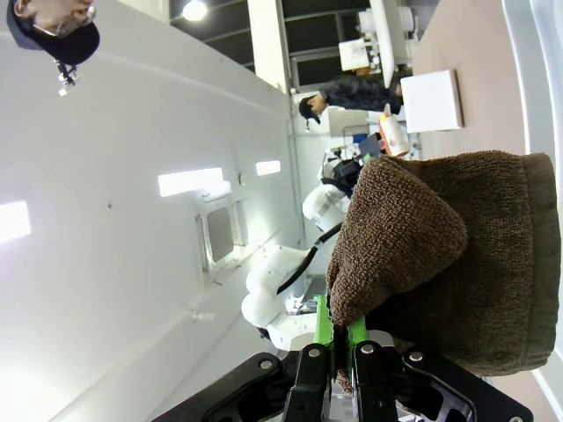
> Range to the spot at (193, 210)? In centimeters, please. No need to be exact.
301cm
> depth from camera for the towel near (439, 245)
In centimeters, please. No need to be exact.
11cm
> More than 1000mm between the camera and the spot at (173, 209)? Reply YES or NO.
YES
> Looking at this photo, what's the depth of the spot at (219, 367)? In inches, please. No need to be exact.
122in
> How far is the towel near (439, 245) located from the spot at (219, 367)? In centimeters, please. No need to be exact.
342cm
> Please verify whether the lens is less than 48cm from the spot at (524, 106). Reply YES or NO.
YES
